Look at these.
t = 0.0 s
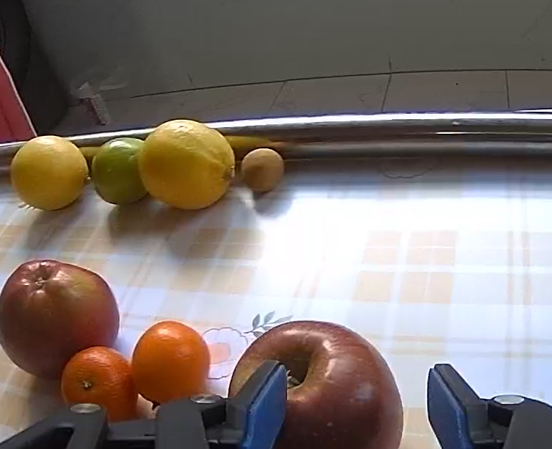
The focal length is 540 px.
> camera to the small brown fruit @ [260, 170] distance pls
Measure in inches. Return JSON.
{"answer_in": 13.3}
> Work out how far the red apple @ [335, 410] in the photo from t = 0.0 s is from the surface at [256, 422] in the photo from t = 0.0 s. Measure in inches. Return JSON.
{"answer_in": 1.7}
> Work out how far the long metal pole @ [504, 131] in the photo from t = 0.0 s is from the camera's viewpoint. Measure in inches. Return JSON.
{"answer_in": 11.8}
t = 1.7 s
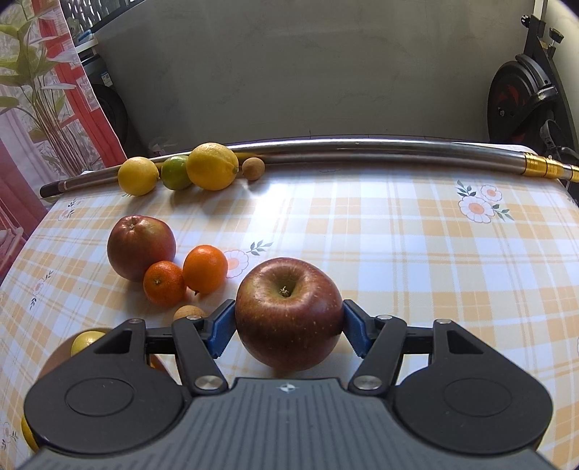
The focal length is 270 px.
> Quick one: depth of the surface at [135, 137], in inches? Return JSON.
{"answer_in": 57.8}
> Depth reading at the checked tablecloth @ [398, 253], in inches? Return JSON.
{"answer_in": 8.1}
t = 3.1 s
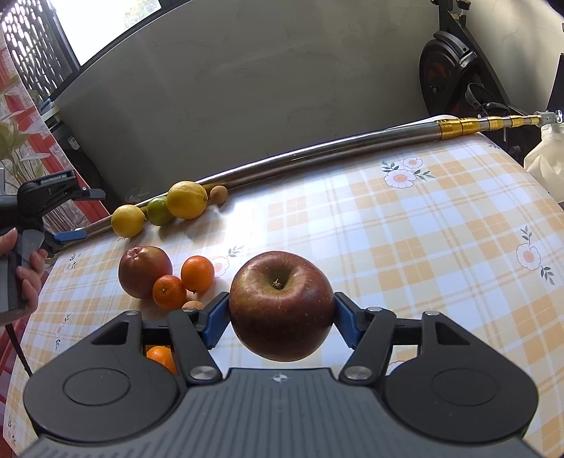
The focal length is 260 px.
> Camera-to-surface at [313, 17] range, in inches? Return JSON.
{"answer_in": 35.7}
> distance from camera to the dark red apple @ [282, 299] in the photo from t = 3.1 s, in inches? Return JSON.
{"answer_in": 4.5}
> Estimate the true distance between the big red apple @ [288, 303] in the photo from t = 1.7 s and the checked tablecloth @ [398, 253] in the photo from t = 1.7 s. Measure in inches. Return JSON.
{"answer_in": 5.1}
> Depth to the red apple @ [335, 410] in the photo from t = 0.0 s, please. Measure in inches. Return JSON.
{"answer_in": 5.6}
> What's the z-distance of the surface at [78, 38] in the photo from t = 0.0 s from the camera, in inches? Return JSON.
{"answer_in": 63.0}
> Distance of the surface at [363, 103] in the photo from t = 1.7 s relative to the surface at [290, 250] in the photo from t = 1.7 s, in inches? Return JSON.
{"answer_in": 46.4}
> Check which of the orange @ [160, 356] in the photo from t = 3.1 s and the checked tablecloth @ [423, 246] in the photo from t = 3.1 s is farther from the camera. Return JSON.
{"answer": "checked tablecloth"}
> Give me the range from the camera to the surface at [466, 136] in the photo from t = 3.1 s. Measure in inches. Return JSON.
{"answer_in": 12.1}
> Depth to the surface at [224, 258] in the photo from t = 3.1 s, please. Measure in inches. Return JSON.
{"answer_in": 11.7}
